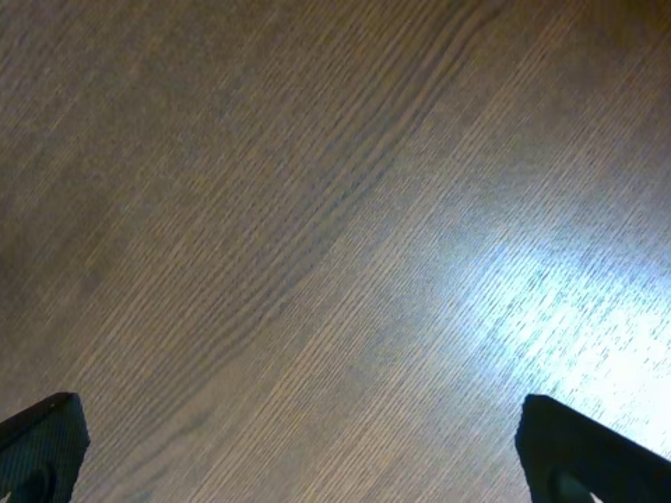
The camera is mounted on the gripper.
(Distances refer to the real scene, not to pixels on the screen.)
The spot at (466, 354) lies at a distance from the spot at (97, 98) of about 24 centimeters.
The spot at (466, 354) is at a depth of 26 centimeters.
From the camera's viewpoint, the closer of the spot at (97, 98) and the spot at (505, 166) is the spot at (97, 98).
The spot at (619, 275) sits 27 centimeters from the camera.
Along the camera's viewing axis, the spot at (295, 158) is 24 centimeters out.
The camera sees the spot at (210, 284) at a depth of 23 centimeters.
Along the camera's viewing axis, the spot at (167, 377) is 23 centimeters out.
